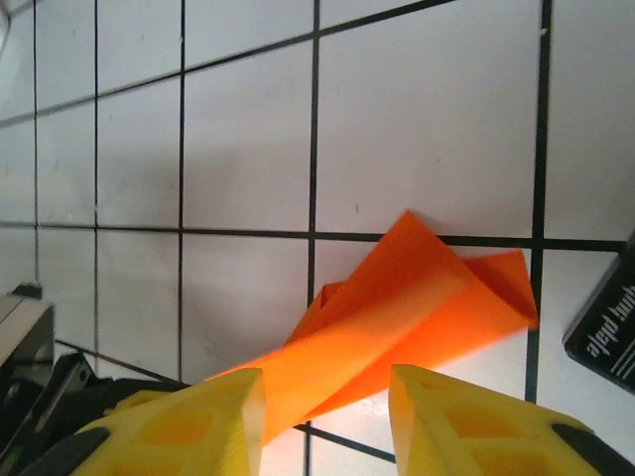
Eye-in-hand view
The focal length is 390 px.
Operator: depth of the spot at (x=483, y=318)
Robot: About 15.4 cm
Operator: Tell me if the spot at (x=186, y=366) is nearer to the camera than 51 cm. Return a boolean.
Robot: True
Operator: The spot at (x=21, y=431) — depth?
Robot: About 16.9 cm
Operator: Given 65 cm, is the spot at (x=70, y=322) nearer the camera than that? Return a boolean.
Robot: True
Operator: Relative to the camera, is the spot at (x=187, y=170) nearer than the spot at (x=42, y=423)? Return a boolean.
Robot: False
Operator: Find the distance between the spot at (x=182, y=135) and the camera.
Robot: About 24.8 cm
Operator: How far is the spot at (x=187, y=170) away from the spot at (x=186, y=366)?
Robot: About 12.5 cm
